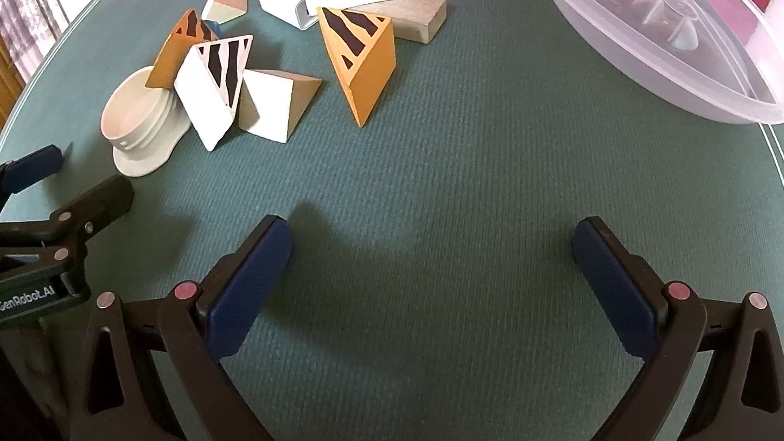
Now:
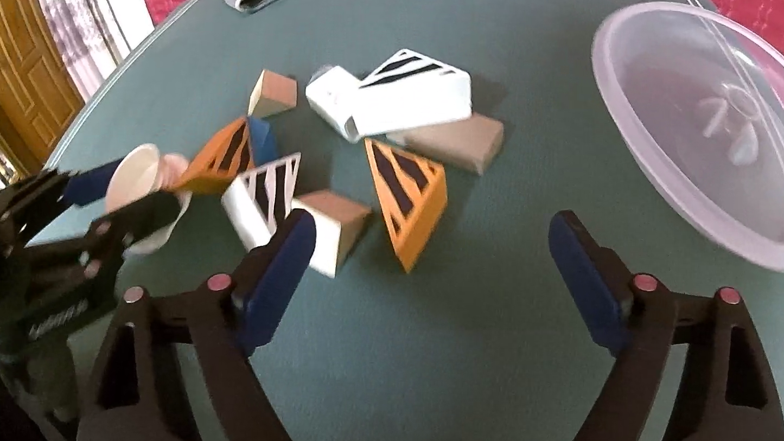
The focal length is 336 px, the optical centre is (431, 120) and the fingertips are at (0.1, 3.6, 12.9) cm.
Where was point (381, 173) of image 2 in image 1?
[331, 27]
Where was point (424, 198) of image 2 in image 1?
[373, 38]
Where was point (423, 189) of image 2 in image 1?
[373, 33]
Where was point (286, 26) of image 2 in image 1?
out of view
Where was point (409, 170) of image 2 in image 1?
[359, 21]
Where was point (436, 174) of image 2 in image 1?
[385, 21]
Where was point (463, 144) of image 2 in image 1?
[409, 13]
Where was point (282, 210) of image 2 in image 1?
[234, 77]
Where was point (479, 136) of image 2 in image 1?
[424, 7]
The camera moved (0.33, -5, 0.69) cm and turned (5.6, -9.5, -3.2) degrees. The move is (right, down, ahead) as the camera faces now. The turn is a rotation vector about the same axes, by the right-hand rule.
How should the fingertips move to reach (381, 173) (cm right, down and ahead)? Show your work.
In image 1: (331, 27)
Lens distortion: small
Corrected for the turn = (331, 27) rotated by (-5.6, 9.5, 3.2) degrees = (395, 60)
Disparity in y = 60 - 173 = -113 px
Pixels from centre = 60 - 120 = -60 px
Depth = (focal length · move down - pixels from centre · move ahead) / disparity = (336 · (-5) - (-60) · 0.69) / (-113) = (-1680 - (-41.4)) / (-113) = -1638.6 / (-113) = 14.5 cm
Right of the camera = (x - centre x) · depth / focal length = (381 - 431) · 14.5 / 336 = -2.2 cm
Down from the camera = (y - centre y) · depth / focal length = (173 - 120) · 14.5 / 336 = 2.3 cm
From the fingertips = (right, down, depth) - fingertips = (-2.2, 2.3, 14.5) - (0.1, 3.6, 12.9) = (-2.3, -1.3, 1.6) cm
Would the fingertips close on that exact spot? no
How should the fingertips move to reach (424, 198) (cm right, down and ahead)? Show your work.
In image 1: (373, 38)
Lens distortion: small
Corrected for the turn = (373, 38) rotated by (-5.6, 9.5, 3.2) degrees = (433, 72)
Disparity in y = 72 - 198 = -126 px
Pixels from centre = 72 - 120 = -48 px
Depth = (focal length · move down - pixels from centre · move ahead) / disparity = (336 · (-5) - (-48) · 0.69) / (-126) = (-1680 - (-33.12)) / (-126) = -1646.88 / (-126) = 13.1 cm
Right of the camera = (x - centre x) · depth / focal length = (424 - 431) · 13.1 / 336 = -0.3 cm
Down from the camera = (y - centre y) · depth / focal length = (198 - 120) · 13.1 / 336 = 3.0 cm
From the fingertips = (right, down, depth) - fingertips = (-0.3, 3.0, 13.1) - (0.1, 3.6, 12.9) = (-0.4, -0.6, 0.2) cm
Would the fingertips close on that exact spot? yes
